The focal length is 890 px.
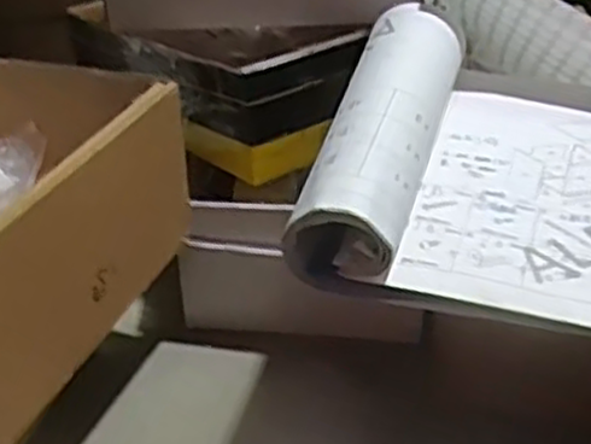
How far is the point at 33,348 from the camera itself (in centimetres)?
40.4

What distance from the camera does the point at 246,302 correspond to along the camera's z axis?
0.566 metres

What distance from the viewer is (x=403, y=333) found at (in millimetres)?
560

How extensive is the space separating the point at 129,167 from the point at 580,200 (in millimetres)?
229

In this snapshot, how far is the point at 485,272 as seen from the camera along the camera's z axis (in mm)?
418

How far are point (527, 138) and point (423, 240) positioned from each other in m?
0.117

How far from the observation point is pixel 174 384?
0.539 m

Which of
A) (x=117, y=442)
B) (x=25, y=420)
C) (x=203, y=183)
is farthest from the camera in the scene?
(x=203, y=183)

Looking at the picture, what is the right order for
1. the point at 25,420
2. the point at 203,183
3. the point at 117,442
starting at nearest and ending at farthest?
the point at 25,420 < the point at 117,442 < the point at 203,183

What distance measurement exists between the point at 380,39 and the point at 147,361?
24.4 centimetres

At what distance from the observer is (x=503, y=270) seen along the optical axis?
418 millimetres

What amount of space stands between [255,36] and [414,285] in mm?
388

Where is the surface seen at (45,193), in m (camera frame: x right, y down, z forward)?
(-0.111, -0.013, 0.392)

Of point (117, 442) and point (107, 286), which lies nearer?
point (107, 286)

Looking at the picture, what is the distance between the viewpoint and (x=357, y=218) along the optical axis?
395mm

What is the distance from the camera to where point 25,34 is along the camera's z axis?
777 millimetres

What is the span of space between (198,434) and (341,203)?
18.0 centimetres

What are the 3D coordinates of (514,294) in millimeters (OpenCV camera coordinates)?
(97, 33, 408)

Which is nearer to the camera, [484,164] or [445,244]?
[445,244]

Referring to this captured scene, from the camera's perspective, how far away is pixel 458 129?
0.516 meters

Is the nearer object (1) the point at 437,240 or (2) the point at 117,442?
(1) the point at 437,240

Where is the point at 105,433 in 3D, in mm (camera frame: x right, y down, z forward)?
(-110, 123, 513)

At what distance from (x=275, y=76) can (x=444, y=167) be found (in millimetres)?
123
